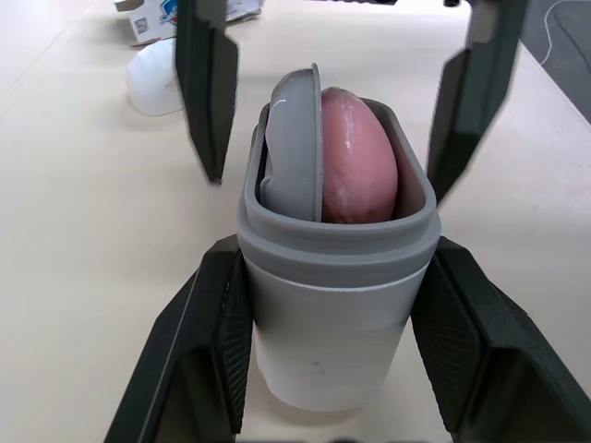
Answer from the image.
For this image, determine the depth of the pink soap at column 355, row 157.
A) 0.07 meters
B) 0.15 meters
C) 0.32 meters
A
Say the depth of the grey insert at column 293, row 138.
A) 0.04 meters
B) 0.01 meters
C) 0.07 meters
D) 0.02 meters
C
What depth does the camera see the grey soap case at column 329, row 356 at?
A) 0.18 meters
B) 0.04 meters
C) 0.08 meters
C
What's the depth of the spot at column 205, row 74 in this frame?
A) 0.10 meters
B) 0.22 meters
C) 0.05 meters
D) 0.46 meters
A
the depth at the spot at column 324, row 229?
A) 0.04 meters
B) 0.06 meters
C) 0.03 meters
D) 0.09 meters
B
Compare the depth of the spot at column 199, row 115 and the spot at column 229, row 317; which is closer to the camera?
A) the spot at column 199, row 115
B) the spot at column 229, row 317
B
